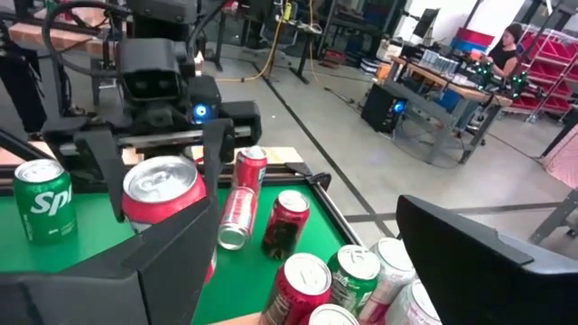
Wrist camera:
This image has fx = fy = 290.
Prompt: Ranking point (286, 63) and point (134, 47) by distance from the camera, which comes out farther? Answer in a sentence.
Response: Comparing how far point (286, 63) and point (134, 47) are from the camera, the farther is point (286, 63).

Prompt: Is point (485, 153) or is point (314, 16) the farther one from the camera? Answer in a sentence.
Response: In this photo, of point (485, 153) and point (314, 16), the more distant one is point (314, 16).

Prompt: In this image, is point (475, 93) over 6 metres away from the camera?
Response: no

